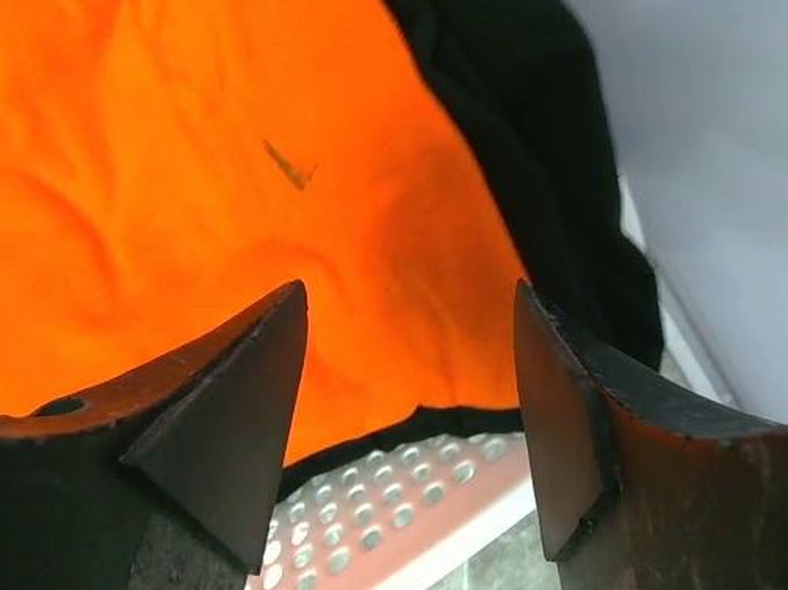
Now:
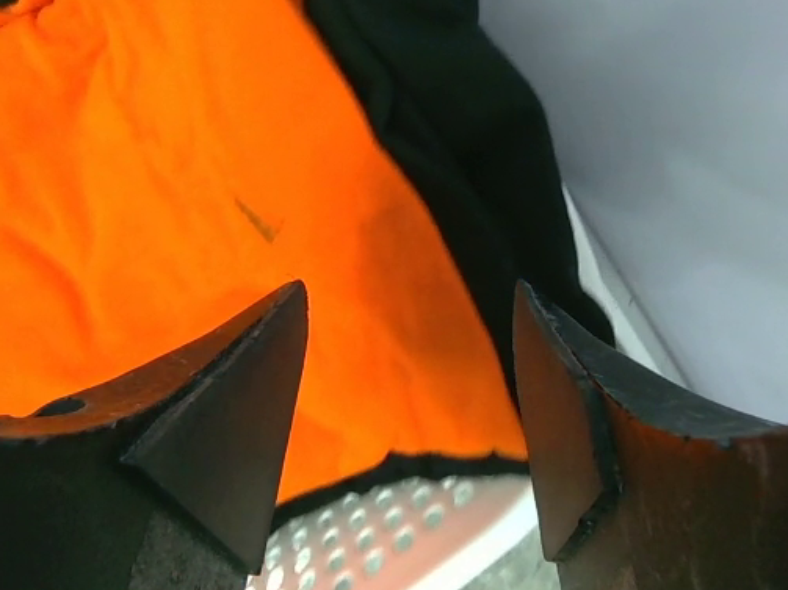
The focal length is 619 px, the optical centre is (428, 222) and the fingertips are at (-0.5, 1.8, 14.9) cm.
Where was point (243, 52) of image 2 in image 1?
out of view
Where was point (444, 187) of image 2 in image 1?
[488, 128]
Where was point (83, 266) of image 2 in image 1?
[107, 214]
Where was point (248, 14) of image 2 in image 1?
out of view
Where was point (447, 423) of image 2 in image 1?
[481, 376]
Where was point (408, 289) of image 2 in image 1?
[446, 236]
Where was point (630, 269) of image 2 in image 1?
[664, 233]
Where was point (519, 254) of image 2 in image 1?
[563, 199]
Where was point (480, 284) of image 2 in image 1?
[523, 229]
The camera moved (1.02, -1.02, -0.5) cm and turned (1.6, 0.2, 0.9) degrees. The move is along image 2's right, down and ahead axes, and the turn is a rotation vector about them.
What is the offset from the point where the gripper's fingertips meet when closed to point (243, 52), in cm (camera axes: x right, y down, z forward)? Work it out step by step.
Match in image 1: out of view, so can't triangulate
Depth by eye ≈ 16.3 cm
Right of the camera = (x − centre x) × depth / focal length = (243 − 428) × 16.3 / 619 = -4.9 cm
Down from the camera = (y − centre y) × depth / focal length = (52 − 222) × 16.3 / 619 = -4.5 cm
From the fingertips = (right, down, depth) − fingertips = (-4.9, -4.5, 16.3) − (-0.5, 1.8, 14.9) = (-4.4, -6.3, 1.4) cm
Between the fingers? no
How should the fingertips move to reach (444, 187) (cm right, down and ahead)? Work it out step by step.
Match in image 1: (488, 128)
Lens distortion: small
With the camera's turn undone = (488, 128) rotated by (-1.6, -0.2, -0.9) degrees = (484, 145)
Parallax in y = 145 − 187 = -42 px
Pixels from centre = 145 − 222 = -77 px
Depth = (focal length × move down − pixels from centre × move ahead) / parallax = (619 × (-1.02) − (-77) × (-0.5)) / (-42) = (-631.38 − 38.5) / (-42) = -669.88 / (-42) = 15.9 cm
Right of the camera = (x − centre x) × depth / focal length = (444 − 428) × 15.9 / 619 = 0.4 cm
Down from the camera = (y − centre y) × depth / focal length = (187 − 222) × 15.9 / 619 = -0.9 cm
From the fingertips = (right, down, depth) − fingertips = (0.4, -0.9, 15.9) − (-0.5, 1.8, 14.9) = (0.9, -2.7, 1.0) cm
Between the fingers? no
